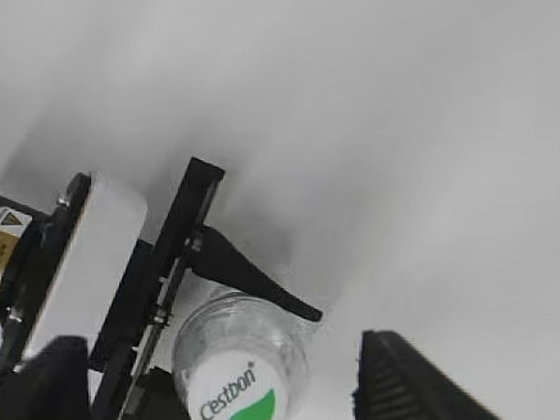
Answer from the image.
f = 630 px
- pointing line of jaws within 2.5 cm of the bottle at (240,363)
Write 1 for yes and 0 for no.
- 0
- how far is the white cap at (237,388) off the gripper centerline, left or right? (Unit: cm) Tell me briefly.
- Just about 0.4 cm to the right.
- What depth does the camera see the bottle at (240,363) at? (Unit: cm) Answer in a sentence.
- That's 21.1 cm.
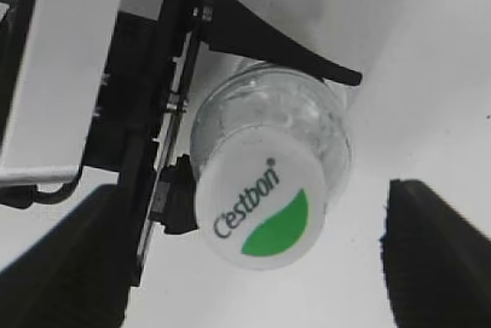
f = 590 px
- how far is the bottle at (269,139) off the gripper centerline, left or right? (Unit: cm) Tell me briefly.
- Just about 0.3 cm to the right.
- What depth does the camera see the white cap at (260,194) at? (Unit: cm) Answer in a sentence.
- That's 15.3 cm.
